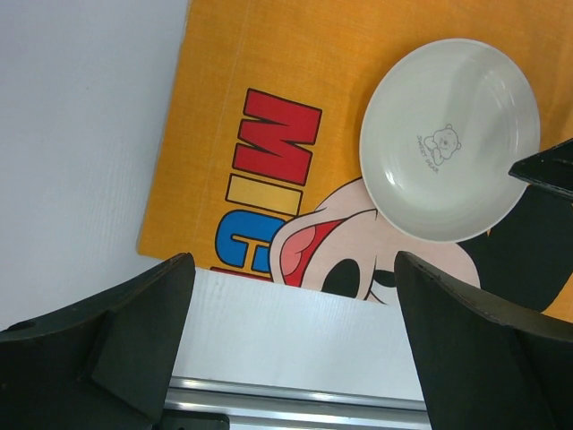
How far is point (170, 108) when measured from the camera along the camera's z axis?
12.34 inches

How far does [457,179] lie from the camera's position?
375 mm

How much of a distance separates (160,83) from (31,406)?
0.978ft

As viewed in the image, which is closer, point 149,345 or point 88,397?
point 88,397

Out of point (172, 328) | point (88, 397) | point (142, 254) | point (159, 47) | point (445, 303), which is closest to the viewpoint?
point (88, 397)

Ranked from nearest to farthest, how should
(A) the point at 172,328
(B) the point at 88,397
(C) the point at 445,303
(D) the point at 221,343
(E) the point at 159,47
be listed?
1. (B) the point at 88,397
2. (C) the point at 445,303
3. (A) the point at 172,328
4. (E) the point at 159,47
5. (D) the point at 221,343

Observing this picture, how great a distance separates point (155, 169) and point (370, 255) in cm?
23.4

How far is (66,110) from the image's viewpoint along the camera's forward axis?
0.984 ft

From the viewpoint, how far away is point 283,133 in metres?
0.34

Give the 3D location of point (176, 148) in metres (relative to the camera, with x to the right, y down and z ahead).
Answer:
(-0.105, -0.062, 0.320)

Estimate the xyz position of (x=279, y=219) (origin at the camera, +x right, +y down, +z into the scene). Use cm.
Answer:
(-1.1, 0.4, 35.1)

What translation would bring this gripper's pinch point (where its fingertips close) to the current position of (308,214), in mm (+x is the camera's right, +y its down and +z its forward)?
(17, -20, 206)

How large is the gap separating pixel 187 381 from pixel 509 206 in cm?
38.8

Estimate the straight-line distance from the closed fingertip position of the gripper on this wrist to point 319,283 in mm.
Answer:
230

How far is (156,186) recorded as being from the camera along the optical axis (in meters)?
0.32

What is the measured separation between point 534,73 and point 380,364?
363 mm

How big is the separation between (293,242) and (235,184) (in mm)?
82

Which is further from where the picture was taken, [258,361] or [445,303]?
[258,361]

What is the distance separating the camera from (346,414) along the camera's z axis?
16.11 inches

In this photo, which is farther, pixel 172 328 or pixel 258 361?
pixel 258 361

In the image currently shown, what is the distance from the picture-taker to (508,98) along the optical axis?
1.178 ft

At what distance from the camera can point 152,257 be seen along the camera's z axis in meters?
0.34

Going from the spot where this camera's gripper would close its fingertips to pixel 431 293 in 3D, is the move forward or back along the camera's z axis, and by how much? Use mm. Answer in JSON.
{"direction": "back", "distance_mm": 40}

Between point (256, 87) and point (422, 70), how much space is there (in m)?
0.16

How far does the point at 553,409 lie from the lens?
61mm

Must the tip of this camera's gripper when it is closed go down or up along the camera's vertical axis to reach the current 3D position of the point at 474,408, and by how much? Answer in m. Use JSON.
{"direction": "down", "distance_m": 0.027}

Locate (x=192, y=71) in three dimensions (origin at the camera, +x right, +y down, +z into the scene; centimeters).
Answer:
(-8.8, -12.9, 31.1)
